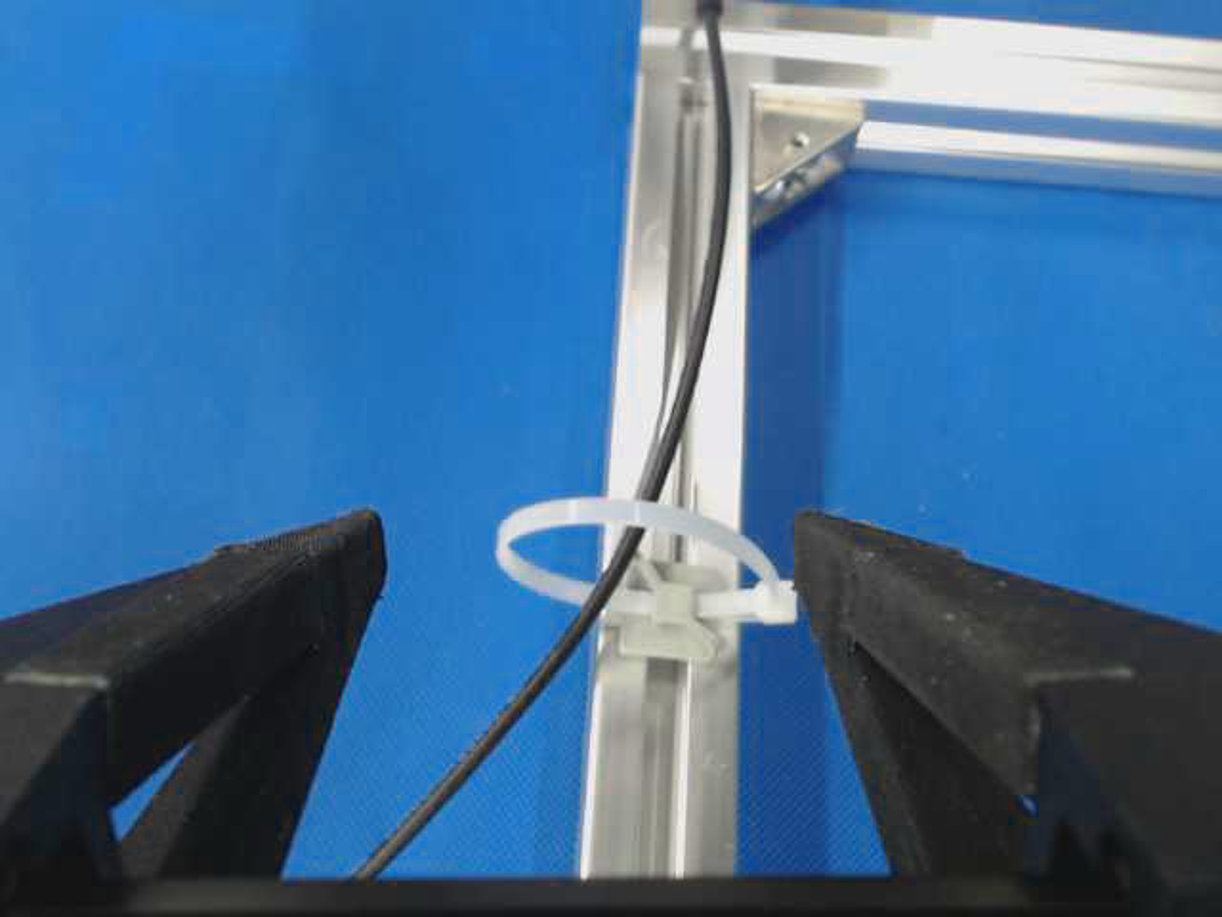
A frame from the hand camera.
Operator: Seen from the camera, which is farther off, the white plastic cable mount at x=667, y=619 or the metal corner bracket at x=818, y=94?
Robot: The metal corner bracket
